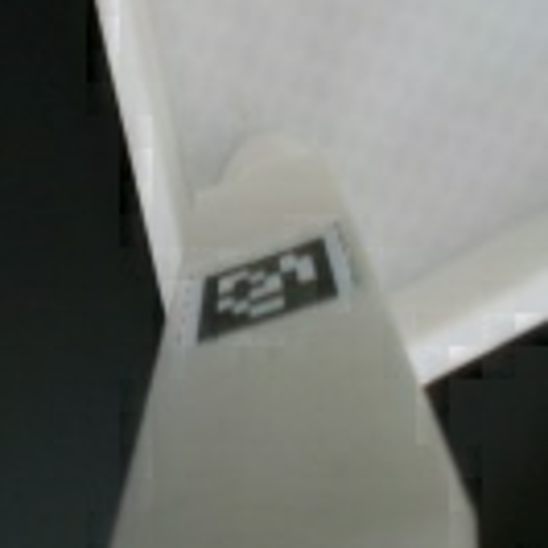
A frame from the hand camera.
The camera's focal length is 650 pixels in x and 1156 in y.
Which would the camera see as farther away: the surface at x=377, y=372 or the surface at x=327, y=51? The surface at x=327, y=51
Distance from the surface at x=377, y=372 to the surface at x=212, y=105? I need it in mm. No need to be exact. 108 mm
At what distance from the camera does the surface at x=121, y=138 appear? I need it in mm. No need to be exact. 174 mm
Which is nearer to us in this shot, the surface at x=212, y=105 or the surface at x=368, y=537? The surface at x=368, y=537
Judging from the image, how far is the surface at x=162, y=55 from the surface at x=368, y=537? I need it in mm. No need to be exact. 129 mm
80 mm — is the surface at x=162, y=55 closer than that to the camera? No
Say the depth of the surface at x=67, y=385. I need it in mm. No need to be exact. 184 mm
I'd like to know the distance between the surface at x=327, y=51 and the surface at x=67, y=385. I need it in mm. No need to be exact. 89 mm
